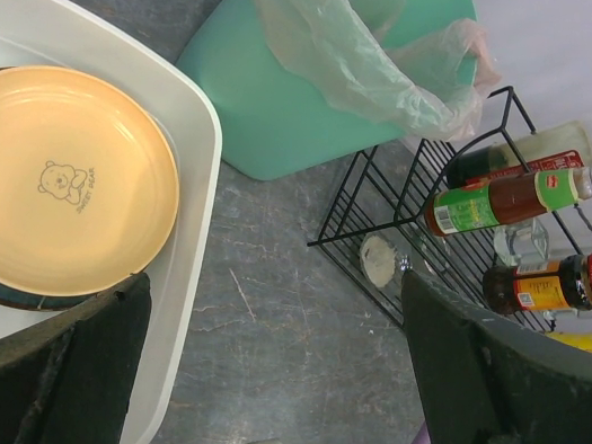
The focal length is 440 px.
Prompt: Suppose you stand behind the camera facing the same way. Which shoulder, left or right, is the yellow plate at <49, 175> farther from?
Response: right

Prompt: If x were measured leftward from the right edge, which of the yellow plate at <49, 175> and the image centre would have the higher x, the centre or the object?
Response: the object

